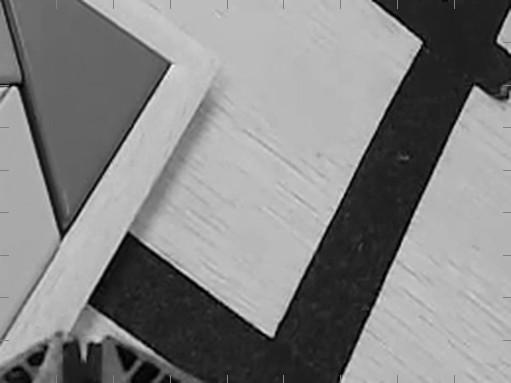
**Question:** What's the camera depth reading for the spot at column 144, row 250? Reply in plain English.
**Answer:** The spot at column 144, row 250 appears at a camera distance of 19.0 centimetres.

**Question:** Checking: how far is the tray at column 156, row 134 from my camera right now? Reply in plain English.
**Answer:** The tray at column 156, row 134 lies at roughly 19.5 centimetres from the camera.

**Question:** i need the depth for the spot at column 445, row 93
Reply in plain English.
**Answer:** The estimated depth of the spot at column 445, row 93 from the camera is 25.2 centimetres.

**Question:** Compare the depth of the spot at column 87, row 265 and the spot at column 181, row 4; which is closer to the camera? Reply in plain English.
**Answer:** The spot at column 87, row 265 and the spot at column 181, row 4 differ in depth, and the closer of them is the spot at column 87, row 265.

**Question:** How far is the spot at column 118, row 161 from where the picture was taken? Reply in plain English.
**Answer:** The spot at column 118, row 161 sits 18.7 centimetres from the camera.

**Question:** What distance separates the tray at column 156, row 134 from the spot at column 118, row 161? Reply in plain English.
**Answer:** The tray at column 156, row 134 and the spot at column 118, row 161 are 1.2 centimetres apart.

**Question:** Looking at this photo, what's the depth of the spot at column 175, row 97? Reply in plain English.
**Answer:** The spot at column 175, row 97 is at a depth of 20.1 centimetres.

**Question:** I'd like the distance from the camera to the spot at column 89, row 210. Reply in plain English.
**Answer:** The depth of the spot at column 89, row 210 is 17.9 centimetres.

